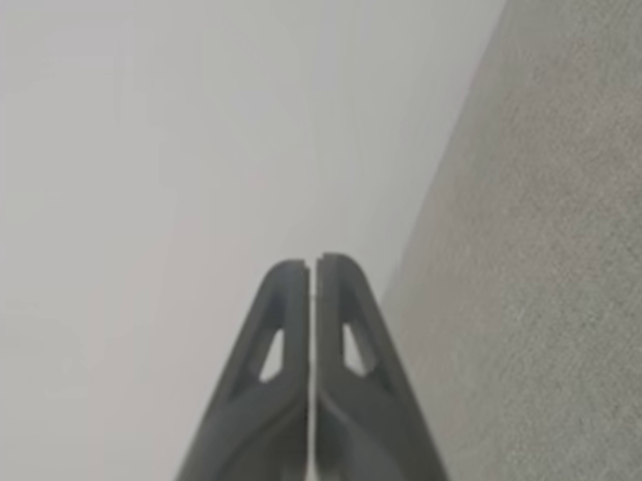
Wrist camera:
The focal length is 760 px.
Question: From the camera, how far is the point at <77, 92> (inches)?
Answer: 21.1

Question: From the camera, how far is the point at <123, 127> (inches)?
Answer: 21.9

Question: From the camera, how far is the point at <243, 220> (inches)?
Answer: 24.0

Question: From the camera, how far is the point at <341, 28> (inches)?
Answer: 21.3

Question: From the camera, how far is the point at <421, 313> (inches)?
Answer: 16.5

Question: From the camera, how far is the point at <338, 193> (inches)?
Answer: 24.1

